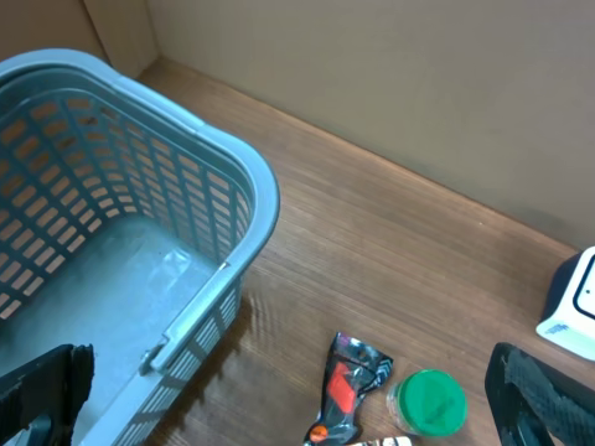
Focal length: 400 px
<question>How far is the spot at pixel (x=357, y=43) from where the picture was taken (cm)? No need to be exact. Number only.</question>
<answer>55</answer>
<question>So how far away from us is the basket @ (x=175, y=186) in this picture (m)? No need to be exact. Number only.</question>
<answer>0.44</answer>
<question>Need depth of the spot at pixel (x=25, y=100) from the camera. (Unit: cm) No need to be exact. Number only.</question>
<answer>38</answer>
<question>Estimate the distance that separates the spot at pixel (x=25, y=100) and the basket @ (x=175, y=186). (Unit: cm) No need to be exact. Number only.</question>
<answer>16</answer>
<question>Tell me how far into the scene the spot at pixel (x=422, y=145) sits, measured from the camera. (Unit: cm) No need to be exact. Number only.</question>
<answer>63</answer>
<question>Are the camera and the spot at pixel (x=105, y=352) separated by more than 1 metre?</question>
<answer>nope</answer>
